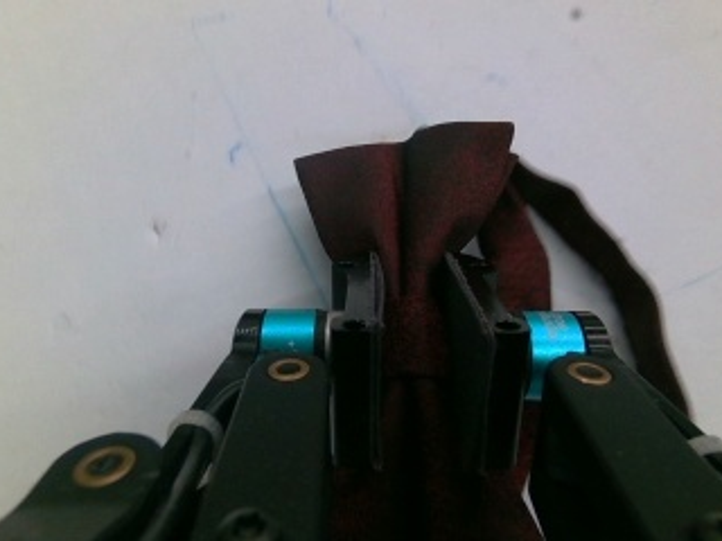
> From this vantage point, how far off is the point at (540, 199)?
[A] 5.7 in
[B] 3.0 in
[A] 5.7 in
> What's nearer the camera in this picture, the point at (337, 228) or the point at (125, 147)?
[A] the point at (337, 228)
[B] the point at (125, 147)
[A] the point at (337, 228)
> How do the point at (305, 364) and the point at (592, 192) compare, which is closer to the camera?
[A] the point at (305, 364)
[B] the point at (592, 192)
[A] the point at (305, 364)
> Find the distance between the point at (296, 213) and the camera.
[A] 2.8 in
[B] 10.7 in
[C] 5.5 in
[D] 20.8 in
[C] 5.5 in
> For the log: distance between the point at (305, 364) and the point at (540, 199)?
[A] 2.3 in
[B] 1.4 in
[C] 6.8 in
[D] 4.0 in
[D] 4.0 in
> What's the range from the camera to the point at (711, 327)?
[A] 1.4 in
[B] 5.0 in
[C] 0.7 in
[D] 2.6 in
[B] 5.0 in
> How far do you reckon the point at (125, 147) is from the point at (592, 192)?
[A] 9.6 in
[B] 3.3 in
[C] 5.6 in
[C] 5.6 in
